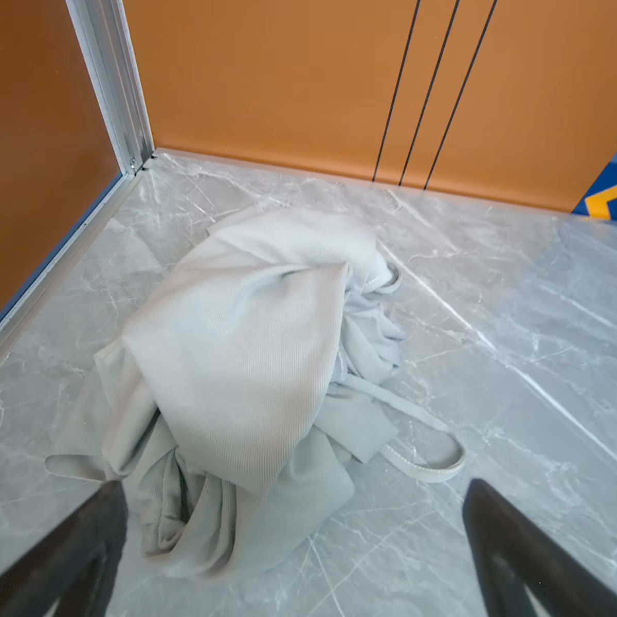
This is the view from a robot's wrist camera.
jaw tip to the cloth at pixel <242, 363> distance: 3.5 inches
